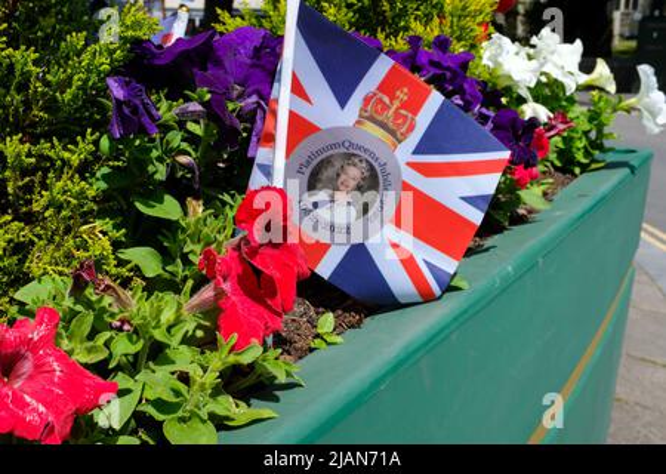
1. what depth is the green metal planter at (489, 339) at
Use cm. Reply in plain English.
The green metal planter at (489, 339) lies at roughly 128.0cm from the camera.
